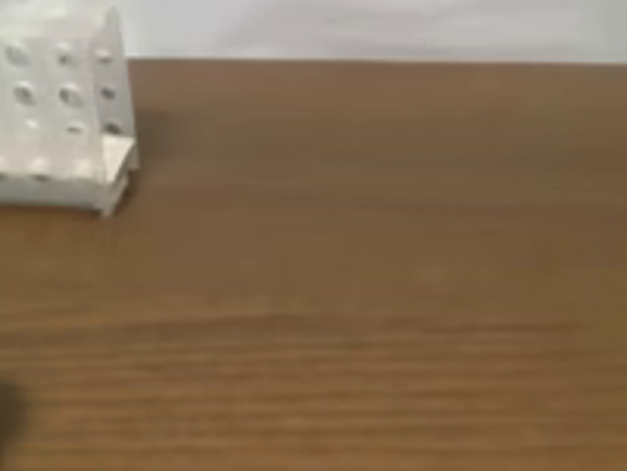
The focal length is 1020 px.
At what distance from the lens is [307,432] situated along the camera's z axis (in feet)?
1.18

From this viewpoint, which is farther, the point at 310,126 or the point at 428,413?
the point at 310,126

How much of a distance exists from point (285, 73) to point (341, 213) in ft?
0.54

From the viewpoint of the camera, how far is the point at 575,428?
0.36 m

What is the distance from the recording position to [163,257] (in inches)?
17.85

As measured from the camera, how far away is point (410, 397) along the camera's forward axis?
0.37m

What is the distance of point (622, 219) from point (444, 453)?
0.585 ft

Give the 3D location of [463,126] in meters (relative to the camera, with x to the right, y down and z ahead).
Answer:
(0.081, -0.059, 0.556)

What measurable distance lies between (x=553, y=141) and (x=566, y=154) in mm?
13

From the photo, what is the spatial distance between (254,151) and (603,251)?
0.617 feet

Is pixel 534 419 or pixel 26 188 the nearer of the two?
pixel 534 419

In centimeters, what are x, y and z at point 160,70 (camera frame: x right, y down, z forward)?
(-9.3, -10.1, 62.6)

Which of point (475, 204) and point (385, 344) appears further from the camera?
point (475, 204)

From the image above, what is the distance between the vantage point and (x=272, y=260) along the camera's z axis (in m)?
0.45

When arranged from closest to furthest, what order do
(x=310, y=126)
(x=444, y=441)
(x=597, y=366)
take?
(x=444, y=441), (x=597, y=366), (x=310, y=126)

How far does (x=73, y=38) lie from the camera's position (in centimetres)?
44.9

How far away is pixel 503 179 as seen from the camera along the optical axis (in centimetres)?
50.6

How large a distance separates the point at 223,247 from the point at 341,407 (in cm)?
11.8

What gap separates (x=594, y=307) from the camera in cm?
41.5

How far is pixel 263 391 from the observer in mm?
376

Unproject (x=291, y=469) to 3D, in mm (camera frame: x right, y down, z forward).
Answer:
(-7, 79, 342)

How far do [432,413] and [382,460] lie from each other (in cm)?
3.0

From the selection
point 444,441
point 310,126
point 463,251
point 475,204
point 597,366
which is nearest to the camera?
point 444,441
